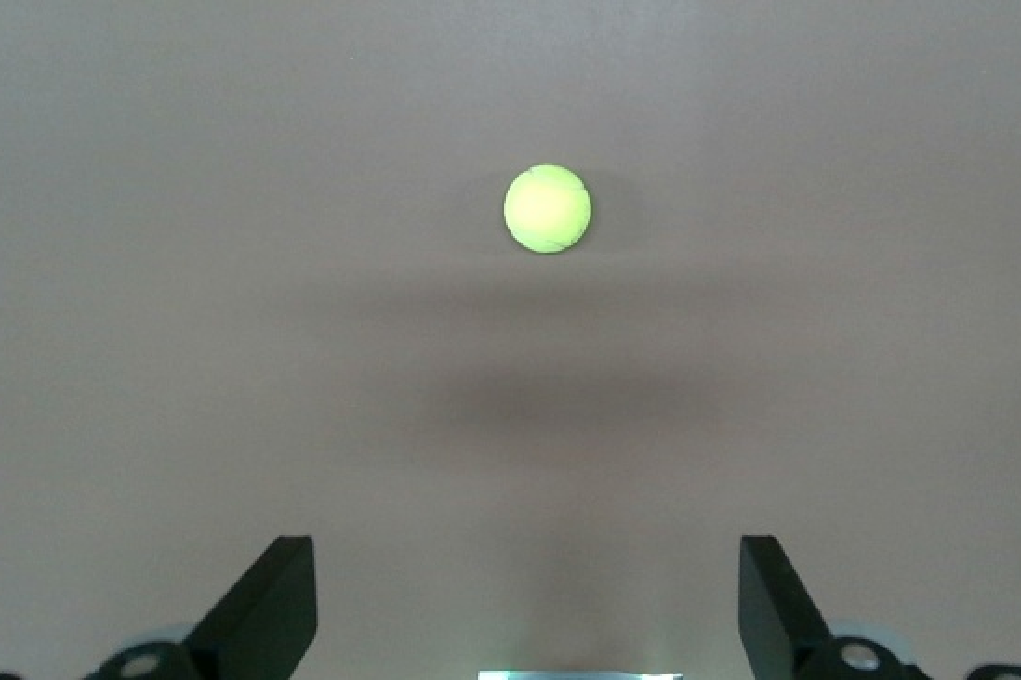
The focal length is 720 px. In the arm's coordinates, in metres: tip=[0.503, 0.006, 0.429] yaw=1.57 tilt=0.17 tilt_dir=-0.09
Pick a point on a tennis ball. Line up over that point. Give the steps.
Tennis ball: at (545, 212)
Spot straight below the gripper: (568, 228)
Error right in the picture ≈ -0.017 m
Error up in the picture ≈ 0.013 m
Picture right, in the arm's axes = (cos(yaw), sin(yaw)) = (cos(1.57), sin(1.57)) = (0.001, 1.000)
Picture up, in the arm's axes = (-sin(yaw), cos(yaw)) = (-1.000, 0.001)
Move = error right · picture right + error up · picture up = -0.017 · (0.001, 1.000) + 0.013 · (-1.000, 0.001) = (-0.013, -0.017) m
Target = tip + move = (0.503, 0.006) + (-0.013, -0.017) = (0.490, -0.011) m
Distance to move = √((-0.013)² + (-0.017)²) = 0.021 m
Lined up before moving (within 0.02 m)? 0.021 ≥ 0.02, so no
